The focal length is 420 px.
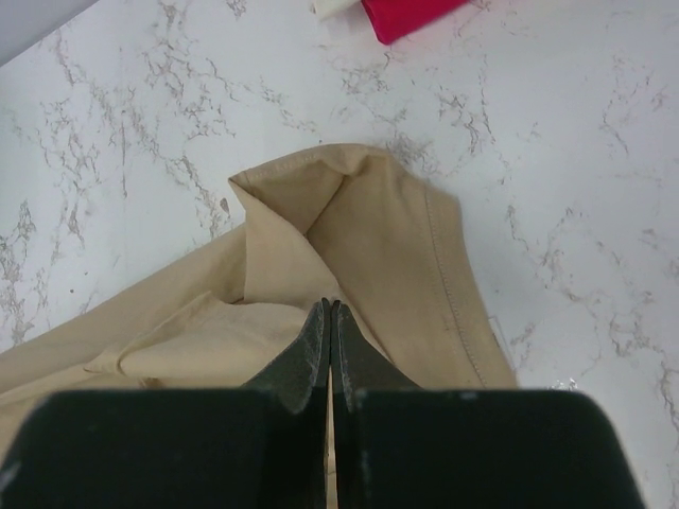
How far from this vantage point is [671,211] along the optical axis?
21.6 cm

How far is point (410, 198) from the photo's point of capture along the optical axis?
262 mm

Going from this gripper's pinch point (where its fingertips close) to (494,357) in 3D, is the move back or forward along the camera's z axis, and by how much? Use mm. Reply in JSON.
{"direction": "forward", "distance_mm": 85}

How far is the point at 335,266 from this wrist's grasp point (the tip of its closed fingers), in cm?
13.6

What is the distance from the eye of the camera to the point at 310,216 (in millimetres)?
291

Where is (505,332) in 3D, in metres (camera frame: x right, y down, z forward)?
(0.096, 0.044, 0.235)

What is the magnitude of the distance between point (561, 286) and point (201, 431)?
0.782 feet

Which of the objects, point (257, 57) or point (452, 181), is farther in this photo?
point (257, 57)

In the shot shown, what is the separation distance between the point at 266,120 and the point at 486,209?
0.191 m

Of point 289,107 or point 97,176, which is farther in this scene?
point 97,176

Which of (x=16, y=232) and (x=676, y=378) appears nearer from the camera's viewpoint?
(x=676, y=378)

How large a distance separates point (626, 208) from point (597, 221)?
0.050 ft

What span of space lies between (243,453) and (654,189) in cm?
26.5

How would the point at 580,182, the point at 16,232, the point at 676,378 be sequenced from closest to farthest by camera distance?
the point at 676,378 → the point at 580,182 → the point at 16,232

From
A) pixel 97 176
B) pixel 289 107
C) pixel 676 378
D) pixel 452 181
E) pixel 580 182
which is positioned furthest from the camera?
pixel 97 176

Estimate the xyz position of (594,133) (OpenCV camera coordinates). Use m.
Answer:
(0.149, -0.071, 0.239)

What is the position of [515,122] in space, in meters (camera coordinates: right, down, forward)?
(0.111, -0.083, 0.258)

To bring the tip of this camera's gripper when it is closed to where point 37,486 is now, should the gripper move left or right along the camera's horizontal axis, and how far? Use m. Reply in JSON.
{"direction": "left", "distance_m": 0.020}

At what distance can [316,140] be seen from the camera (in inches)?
12.42

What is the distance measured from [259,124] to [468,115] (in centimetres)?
16.7

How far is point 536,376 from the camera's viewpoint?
0.224 m

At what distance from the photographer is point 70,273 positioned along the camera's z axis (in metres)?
0.398

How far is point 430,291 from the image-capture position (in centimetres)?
25.6

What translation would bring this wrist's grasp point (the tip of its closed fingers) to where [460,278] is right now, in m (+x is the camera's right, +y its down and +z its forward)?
(0.076, -0.007, 0.102)

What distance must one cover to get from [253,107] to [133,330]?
208 millimetres

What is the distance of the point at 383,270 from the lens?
27.1 centimetres

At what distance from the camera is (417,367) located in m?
0.249
